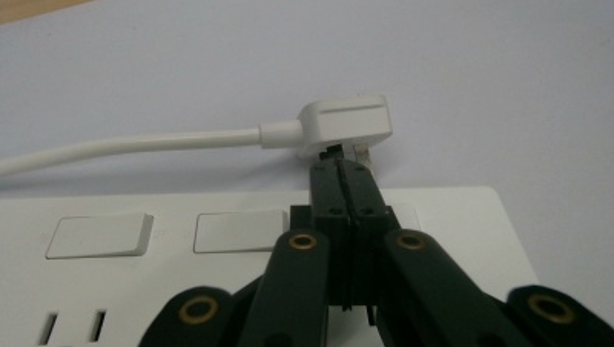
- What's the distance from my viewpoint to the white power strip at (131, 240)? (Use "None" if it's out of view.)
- about 99 millimeters
